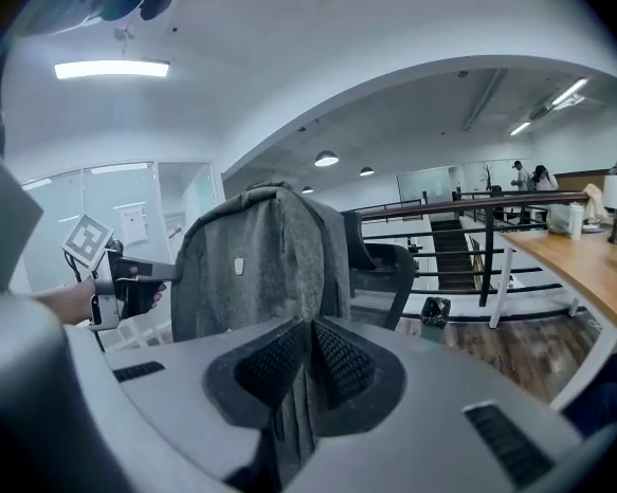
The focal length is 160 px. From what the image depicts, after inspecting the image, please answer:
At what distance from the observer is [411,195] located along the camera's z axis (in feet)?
17.600

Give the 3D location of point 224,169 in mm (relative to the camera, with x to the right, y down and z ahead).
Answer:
(-1461, -1333, 2432)

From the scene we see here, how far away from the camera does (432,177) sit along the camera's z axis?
15.452ft

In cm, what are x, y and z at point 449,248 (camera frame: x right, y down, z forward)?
(440.4, 7.7, 405.3)

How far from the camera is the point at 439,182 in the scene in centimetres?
462.3

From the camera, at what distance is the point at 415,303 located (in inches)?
51.75

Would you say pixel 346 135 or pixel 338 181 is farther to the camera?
pixel 338 181

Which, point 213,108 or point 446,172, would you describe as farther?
point 446,172

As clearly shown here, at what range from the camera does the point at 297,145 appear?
4.329 metres

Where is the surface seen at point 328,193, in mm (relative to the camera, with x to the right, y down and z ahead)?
(929, -2465, 7094)

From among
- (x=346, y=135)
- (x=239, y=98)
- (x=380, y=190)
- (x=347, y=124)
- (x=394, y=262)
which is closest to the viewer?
(x=394, y=262)

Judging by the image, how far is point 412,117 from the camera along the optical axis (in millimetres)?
2991

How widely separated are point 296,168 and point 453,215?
21.371 ft

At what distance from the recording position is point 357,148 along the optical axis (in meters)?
4.912

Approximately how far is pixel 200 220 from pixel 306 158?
585.0 centimetres

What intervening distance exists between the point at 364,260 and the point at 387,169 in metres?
6.368

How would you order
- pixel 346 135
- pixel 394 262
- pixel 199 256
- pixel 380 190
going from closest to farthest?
pixel 199 256 < pixel 394 262 < pixel 346 135 < pixel 380 190

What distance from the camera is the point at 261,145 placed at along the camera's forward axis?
187.7 centimetres

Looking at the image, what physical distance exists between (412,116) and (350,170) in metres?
3.188

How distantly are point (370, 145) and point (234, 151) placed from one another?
4.625m

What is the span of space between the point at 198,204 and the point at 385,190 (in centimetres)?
612.6

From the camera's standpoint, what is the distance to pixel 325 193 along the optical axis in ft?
23.611
